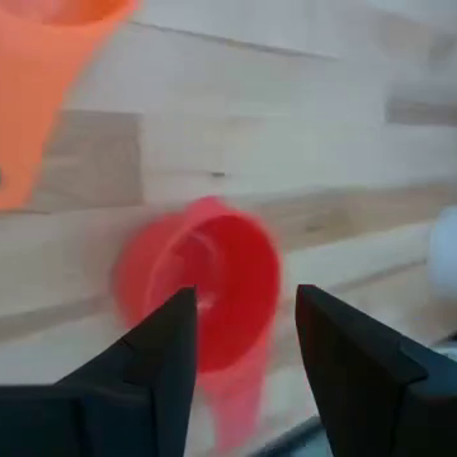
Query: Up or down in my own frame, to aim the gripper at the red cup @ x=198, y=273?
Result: down
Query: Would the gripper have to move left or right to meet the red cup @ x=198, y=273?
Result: left
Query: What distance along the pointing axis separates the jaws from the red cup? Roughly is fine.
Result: about 10 cm
